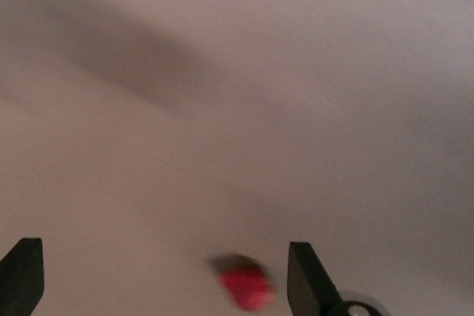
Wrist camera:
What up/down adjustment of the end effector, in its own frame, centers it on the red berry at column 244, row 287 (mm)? It's 80 millimeters down in the gripper's frame.
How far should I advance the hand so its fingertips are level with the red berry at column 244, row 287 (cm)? Still 13 centimeters.
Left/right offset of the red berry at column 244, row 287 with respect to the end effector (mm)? Around 48 millimeters right.
